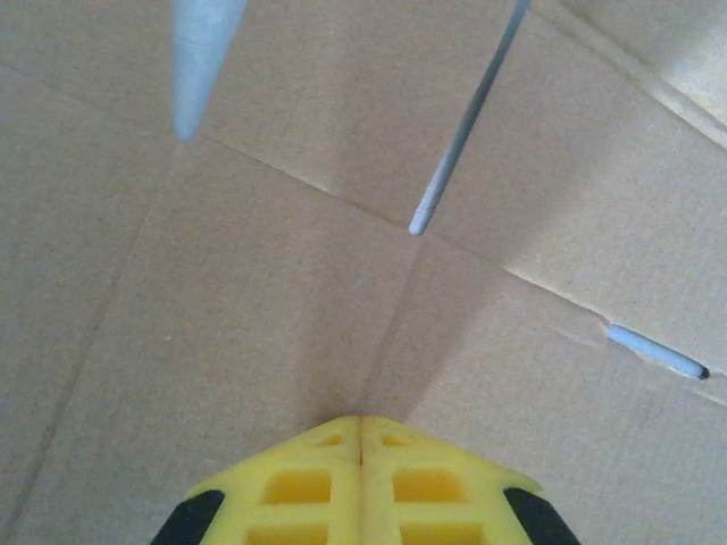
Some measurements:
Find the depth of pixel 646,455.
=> 11.7 centimetres
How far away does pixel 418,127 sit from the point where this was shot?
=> 8.4 centimetres
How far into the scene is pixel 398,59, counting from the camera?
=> 8.2 centimetres
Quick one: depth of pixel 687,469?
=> 12.2 centimetres
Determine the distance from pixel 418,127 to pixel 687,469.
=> 12.0 centimetres
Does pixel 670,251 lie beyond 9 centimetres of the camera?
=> yep
